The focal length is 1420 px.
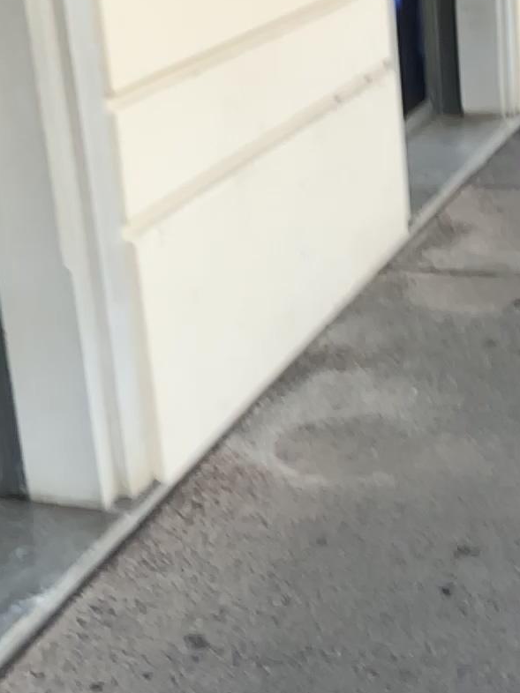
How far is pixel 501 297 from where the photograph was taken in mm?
3966

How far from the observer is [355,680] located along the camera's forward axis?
2.41 metres

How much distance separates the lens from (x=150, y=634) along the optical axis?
260 centimetres

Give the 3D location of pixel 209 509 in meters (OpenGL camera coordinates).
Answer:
(-0.10, -0.33, -3.01)

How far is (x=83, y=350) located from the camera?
117 inches

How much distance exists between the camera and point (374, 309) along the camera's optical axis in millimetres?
3973

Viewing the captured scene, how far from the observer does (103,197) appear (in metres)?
2.89

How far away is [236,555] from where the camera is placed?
282cm

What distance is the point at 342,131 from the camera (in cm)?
407

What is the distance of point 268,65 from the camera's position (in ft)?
11.6

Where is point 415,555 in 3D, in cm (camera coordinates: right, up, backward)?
(30, -40, -275)
